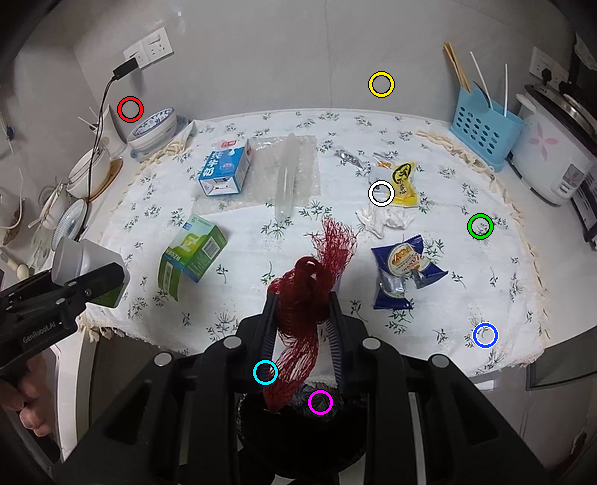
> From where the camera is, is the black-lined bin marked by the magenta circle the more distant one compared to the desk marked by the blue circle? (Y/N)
Y
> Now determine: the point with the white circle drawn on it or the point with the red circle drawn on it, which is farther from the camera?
The point with the red circle drawn on it, by depth.
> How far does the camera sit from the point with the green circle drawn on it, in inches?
Its depth is about 11.4 inches.
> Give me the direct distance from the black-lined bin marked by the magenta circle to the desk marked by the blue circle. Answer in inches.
It's about 21.0 inches.
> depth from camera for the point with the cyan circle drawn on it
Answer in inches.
About 2.8 inches.
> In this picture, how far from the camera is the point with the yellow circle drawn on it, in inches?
Its depth is about 16.6 inches.
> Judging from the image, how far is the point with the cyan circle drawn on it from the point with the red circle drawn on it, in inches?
Just about 33.8 inches.
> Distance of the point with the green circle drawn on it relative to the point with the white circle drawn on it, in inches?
Estimated: 7.0 inches.
